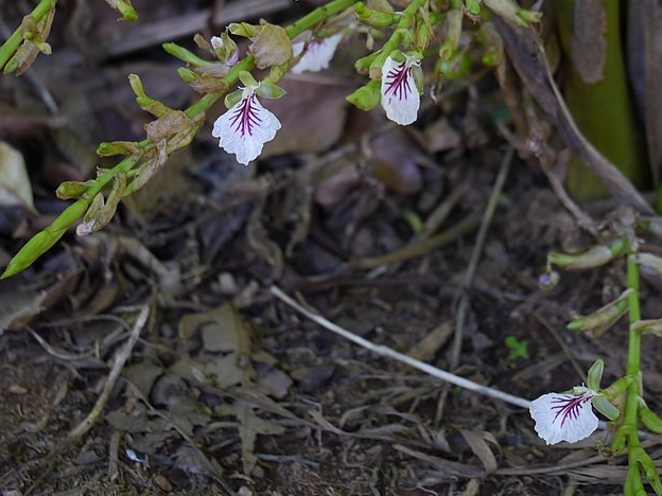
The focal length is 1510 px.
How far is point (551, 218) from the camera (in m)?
0.448
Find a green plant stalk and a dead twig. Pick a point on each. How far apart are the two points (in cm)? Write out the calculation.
Green plant stalk: pixel (611, 88), depth ≈ 40.9 cm
Dead twig: pixel (112, 375), depth ≈ 40.4 cm
Gap across the image ≈ 15.5 cm
Depth gap = 40.9 − 40.4 = 0.5 cm
Total distance = √(gap across the image² + depth gap²) = √(15.5² + 0.5²) = 15.5 cm
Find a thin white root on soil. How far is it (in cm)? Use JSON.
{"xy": [516, 399], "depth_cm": 40.1}
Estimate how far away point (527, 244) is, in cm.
45.2
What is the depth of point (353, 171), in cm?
46.1
